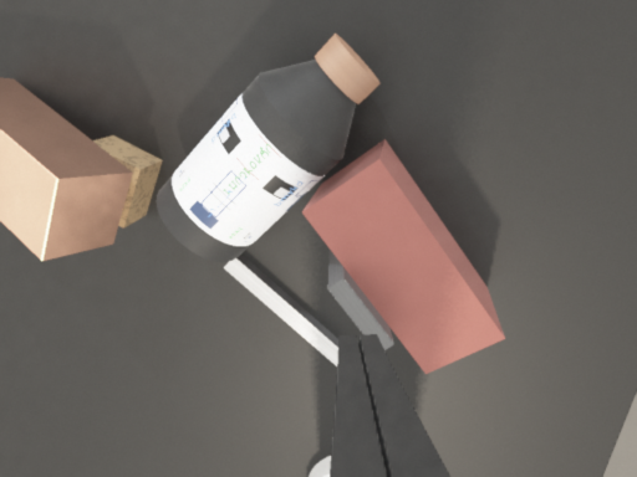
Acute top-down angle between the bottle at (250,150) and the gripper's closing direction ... 43 degrees
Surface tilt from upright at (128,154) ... 0 degrees
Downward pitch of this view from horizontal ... 65 degrees
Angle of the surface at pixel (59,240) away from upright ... 20 degrees
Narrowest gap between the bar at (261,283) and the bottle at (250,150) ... 1.6 cm
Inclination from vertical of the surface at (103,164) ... 0 degrees
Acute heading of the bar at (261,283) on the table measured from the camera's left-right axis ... 42 degrees
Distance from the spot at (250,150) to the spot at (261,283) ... 10.8 cm
